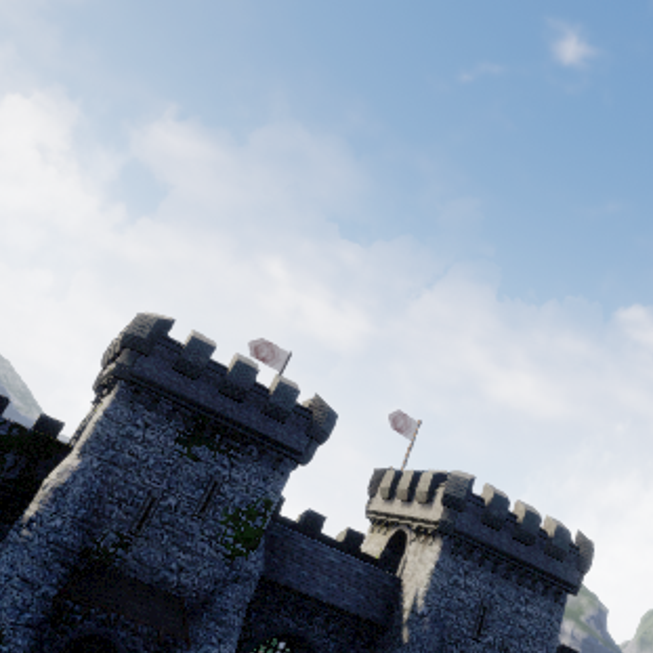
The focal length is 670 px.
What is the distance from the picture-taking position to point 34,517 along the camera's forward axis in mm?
33336

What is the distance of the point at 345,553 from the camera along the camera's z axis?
45.3 m

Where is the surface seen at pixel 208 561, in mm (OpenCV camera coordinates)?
(-5120, 10815, 36067)

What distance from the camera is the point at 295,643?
1704 inches

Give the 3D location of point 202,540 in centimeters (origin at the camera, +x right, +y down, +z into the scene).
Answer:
(-545, 985, 3605)

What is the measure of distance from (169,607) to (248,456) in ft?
23.6

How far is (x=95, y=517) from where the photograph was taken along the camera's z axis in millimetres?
34561

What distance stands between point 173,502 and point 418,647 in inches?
604

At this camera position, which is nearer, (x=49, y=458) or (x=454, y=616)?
(x=49, y=458)

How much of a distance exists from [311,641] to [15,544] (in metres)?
16.5

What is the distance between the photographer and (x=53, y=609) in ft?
110

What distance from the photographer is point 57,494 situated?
3365 centimetres

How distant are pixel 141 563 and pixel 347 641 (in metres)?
13.4

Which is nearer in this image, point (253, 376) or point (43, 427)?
point (253, 376)

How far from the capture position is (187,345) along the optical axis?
35.9m

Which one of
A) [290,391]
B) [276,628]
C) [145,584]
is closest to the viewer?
[145,584]

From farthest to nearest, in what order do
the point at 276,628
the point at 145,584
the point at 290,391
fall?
the point at 276,628 > the point at 290,391 > the point at 145,584

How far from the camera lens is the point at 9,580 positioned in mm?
32358

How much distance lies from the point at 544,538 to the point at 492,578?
416 cm

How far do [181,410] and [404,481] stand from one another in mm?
16624

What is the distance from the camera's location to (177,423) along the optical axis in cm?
3630

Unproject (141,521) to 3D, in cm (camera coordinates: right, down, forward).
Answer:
(-808, 861, 3517)

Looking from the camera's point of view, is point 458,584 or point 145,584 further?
point 458,584
